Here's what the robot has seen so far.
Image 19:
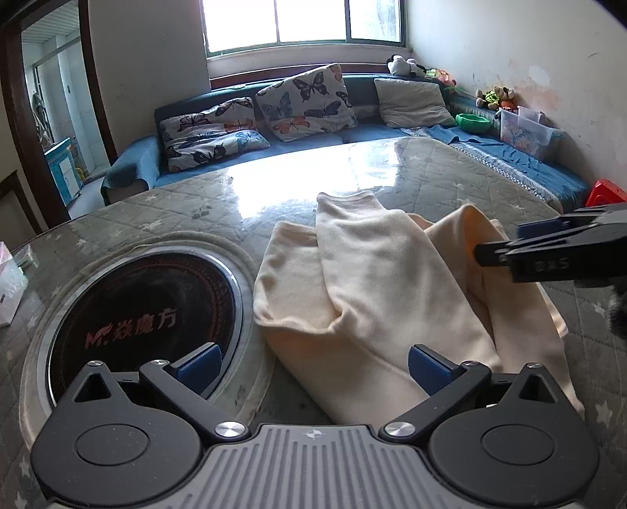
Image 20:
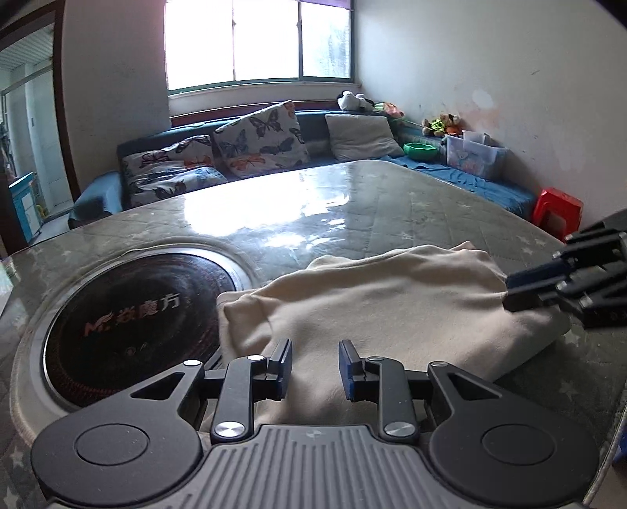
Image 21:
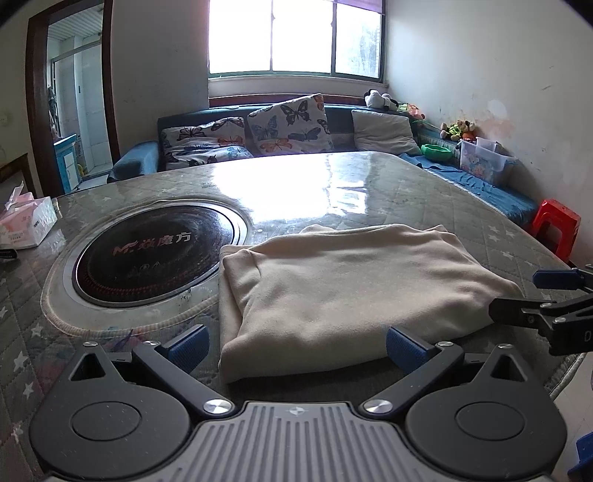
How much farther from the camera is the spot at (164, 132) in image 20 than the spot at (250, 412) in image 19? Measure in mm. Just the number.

1422

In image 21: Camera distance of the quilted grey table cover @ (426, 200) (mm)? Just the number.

454

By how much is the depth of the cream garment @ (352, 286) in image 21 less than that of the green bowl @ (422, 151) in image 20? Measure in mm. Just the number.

1723

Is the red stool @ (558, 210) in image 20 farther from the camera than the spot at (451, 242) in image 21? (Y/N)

Y

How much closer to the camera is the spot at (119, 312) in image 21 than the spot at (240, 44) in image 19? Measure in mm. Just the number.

1723

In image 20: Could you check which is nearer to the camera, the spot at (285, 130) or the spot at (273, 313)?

spot at (273, 313)

